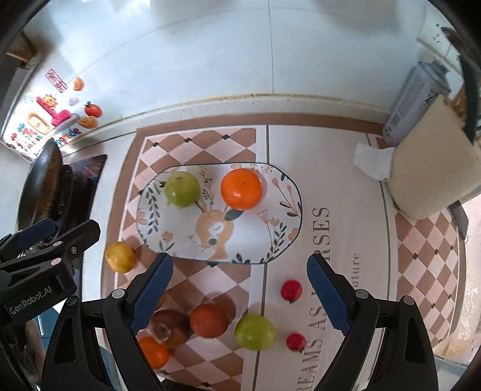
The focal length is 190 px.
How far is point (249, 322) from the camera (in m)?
0.211
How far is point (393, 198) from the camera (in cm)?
25.8
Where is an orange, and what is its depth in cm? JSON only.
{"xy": [241, 188], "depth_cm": 25.6}
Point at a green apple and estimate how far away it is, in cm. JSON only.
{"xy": [182, 189], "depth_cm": 26.4}
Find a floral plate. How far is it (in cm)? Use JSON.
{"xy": [209, 231], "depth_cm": 29.2}
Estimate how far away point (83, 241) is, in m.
0.096
